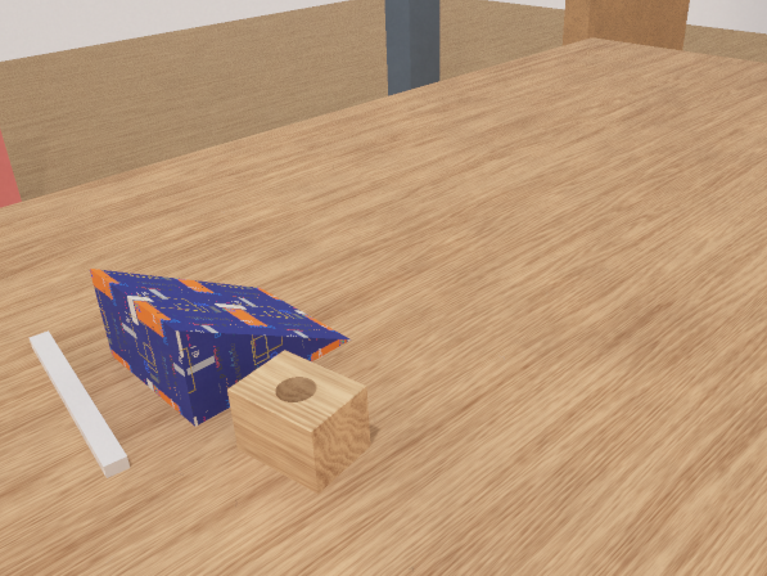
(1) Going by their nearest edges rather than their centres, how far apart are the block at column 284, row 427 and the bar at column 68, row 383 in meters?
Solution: 0.06 metres
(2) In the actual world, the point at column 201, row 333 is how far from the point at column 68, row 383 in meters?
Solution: 0.12 metres
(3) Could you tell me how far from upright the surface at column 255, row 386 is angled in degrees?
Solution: 90 degrees
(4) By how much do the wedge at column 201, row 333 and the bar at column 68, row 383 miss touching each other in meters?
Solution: 0.03 metres
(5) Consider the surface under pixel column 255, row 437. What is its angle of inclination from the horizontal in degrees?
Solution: 90 degrees
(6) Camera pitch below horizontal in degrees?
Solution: 30 degrees
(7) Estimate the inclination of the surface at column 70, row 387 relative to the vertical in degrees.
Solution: 90 degrees
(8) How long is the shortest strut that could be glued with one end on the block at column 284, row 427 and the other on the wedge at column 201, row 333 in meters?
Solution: 0.03 metres
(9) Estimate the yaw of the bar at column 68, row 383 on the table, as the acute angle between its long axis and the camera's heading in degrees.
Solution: 35 degrees
